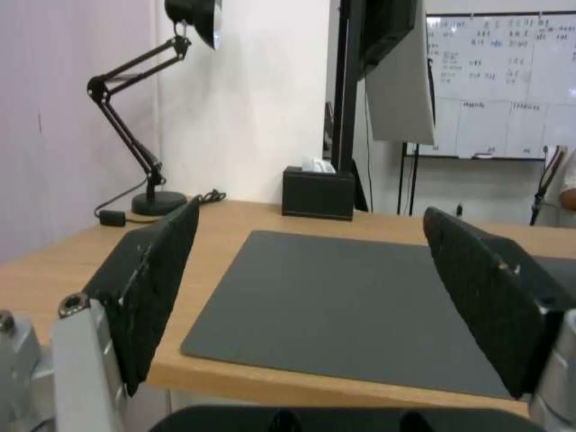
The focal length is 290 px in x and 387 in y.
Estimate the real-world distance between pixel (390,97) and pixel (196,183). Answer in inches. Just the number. 58.9
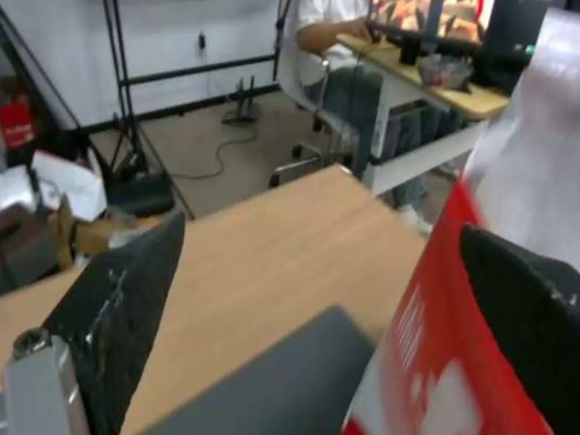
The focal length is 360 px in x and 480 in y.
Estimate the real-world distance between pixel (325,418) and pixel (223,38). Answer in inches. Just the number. 117.8
